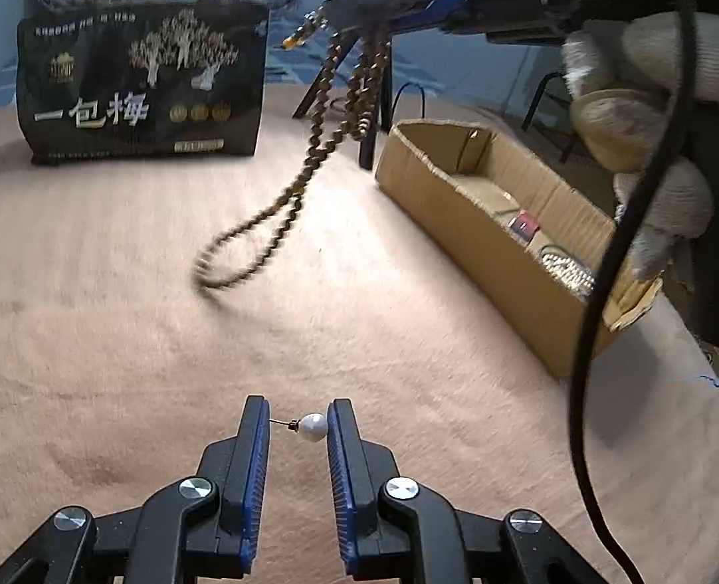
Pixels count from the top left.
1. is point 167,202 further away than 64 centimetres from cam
no
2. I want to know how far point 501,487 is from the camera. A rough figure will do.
21 centimetres
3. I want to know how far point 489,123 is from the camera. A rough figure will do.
67 centimetres
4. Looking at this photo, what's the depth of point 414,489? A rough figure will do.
7 centimetres
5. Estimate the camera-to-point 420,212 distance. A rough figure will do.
35 centimetres
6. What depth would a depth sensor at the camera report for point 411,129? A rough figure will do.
37 centimetres
